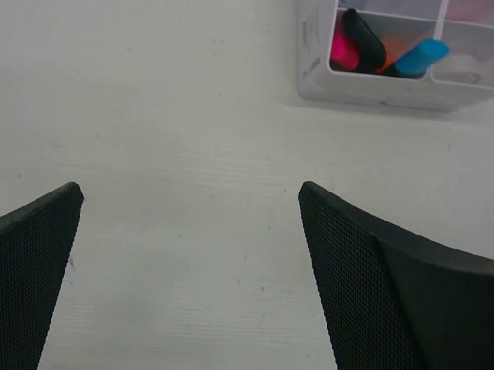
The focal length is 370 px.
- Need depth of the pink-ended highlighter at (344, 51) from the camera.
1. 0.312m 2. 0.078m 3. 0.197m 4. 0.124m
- 1.
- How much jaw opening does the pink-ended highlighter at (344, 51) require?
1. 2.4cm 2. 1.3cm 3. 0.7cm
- 1.
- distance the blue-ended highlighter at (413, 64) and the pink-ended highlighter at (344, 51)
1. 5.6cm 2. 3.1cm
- 1.
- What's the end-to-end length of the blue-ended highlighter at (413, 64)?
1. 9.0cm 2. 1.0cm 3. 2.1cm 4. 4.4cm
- 4.
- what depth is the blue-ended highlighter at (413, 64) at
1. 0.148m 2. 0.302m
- 2.
